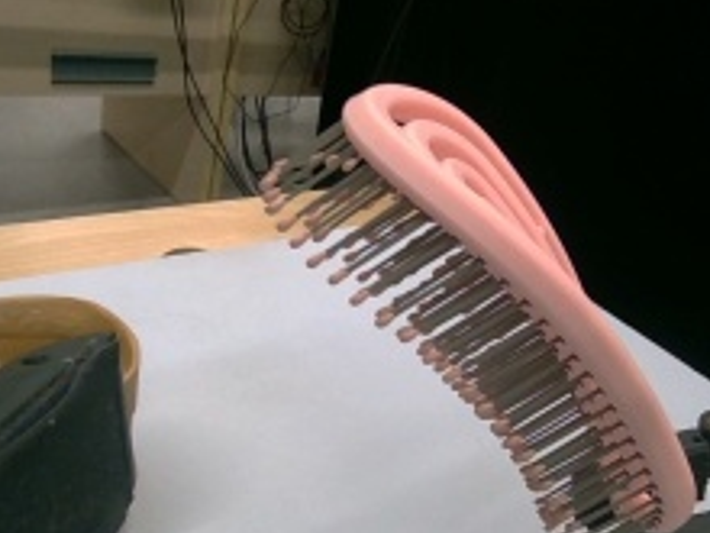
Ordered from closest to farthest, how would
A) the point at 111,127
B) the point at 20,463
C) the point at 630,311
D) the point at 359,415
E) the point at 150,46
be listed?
1. the point at 20,463
2. the point at 359,415
3. the point at 630,311
4. the point at 150,46
5. the point at 111,127

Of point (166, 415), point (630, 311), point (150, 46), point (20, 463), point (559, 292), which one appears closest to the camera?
point (20, 463)

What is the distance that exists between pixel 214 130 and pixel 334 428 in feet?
4.74

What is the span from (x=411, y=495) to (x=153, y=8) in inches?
54.23

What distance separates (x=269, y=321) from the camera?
426 millimetres

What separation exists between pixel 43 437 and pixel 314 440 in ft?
0.93

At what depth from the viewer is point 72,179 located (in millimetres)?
1843

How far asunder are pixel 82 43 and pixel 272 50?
1.427 feet

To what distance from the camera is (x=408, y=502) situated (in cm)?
32.3

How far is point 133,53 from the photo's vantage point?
150.4 centimetres

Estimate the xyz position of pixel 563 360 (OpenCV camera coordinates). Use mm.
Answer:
(37, 17, 122)

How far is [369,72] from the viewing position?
1506 mm

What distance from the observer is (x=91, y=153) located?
1.99 meters

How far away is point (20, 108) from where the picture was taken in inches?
84.30

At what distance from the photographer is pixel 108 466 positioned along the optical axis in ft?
0.27

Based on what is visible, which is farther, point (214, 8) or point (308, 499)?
point (214, 8)

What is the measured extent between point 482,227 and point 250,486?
0.24m

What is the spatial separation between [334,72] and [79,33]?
1.691ft

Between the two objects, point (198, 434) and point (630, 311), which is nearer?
point (198, 434)

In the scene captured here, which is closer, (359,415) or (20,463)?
(20,463)

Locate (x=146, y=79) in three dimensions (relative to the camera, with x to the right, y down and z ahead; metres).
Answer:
(-0.442, -0.397, 1.553)

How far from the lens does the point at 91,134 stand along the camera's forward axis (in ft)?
6.89

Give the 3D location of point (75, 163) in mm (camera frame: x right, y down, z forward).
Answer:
(-735, -270, 1917)
